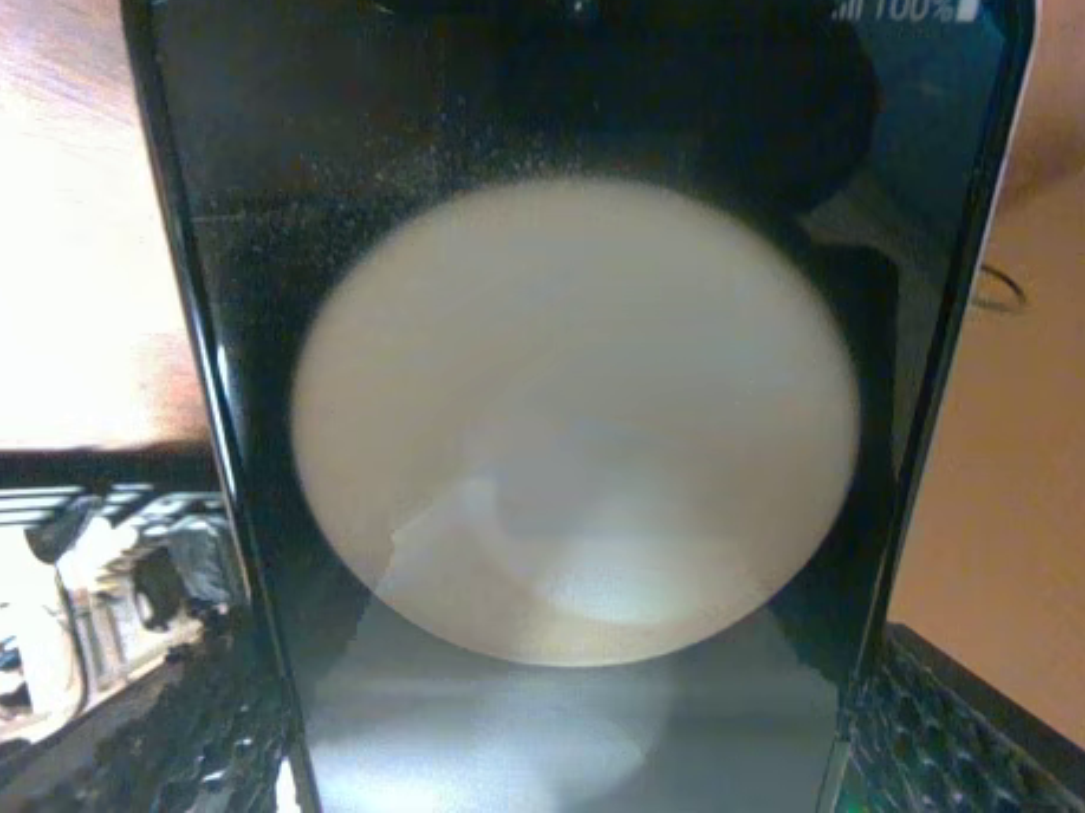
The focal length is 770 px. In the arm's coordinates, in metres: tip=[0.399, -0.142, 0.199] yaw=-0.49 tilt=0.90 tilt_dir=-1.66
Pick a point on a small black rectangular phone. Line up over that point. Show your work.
Small black rectangular phone: at (575, 197)
Going straight down, the gripper lands at: (577, 660)
Offset right in the picture ≈ 0.018 m
Offset up in the picture ≈ 0.040 m
Picture right, in the arm's axes = (cos(yaw), sin(yaw)) = (cos(-0.49), sin(-0.49)) = (0.882, -0.471)
Picture up, in the arm's axes = (-sin(yaw), cos(yaw)) = (0.471, 0.882)
Move = offset right × picture right + offset up × picture up = 0.018 × (0.882, -0.471) + 0.040 × (0.471, 0.882) = (0.035, 0.027) m
Target = tip + move = (0.399, -0.142) + (0.035, 0.027) = (0.434, -0.115) m
Distance to move = √(0.035² + 0.027²) = 0.044 m
Lined up before the move (within 0.02 m)? 0.044 ≥ 0.02, so no
